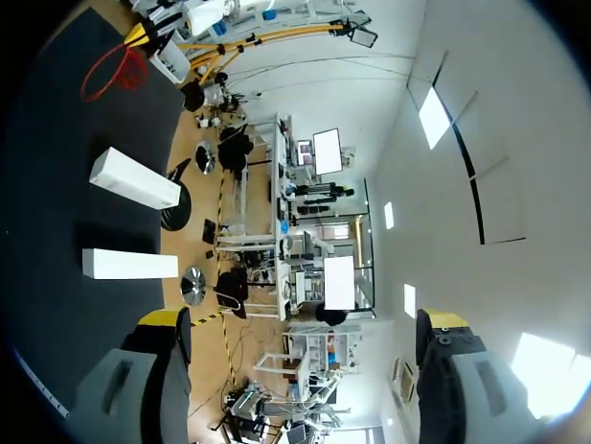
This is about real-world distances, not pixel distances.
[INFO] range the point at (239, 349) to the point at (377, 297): 439.3 centimeters
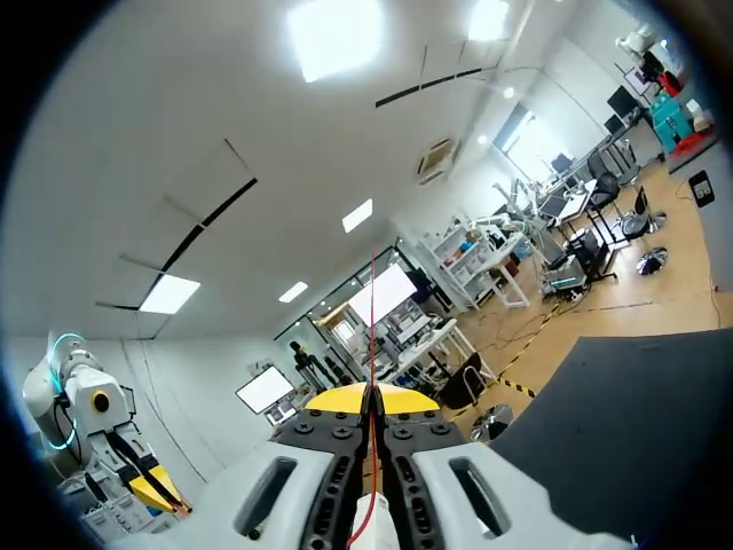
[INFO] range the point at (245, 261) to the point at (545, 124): 594.6 centimeters
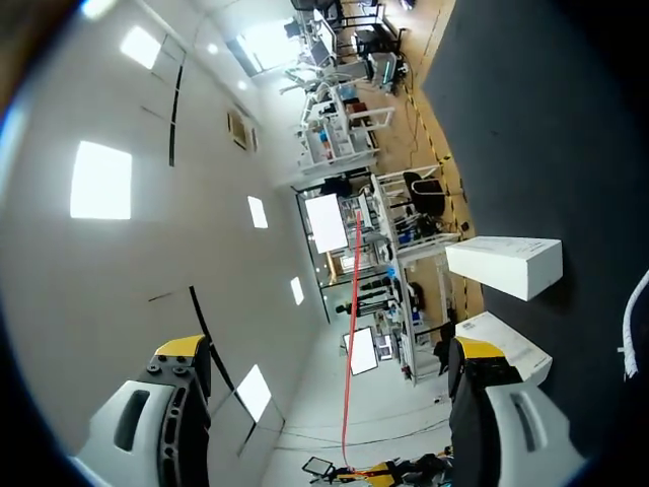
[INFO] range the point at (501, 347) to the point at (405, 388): 313.4 centimeters
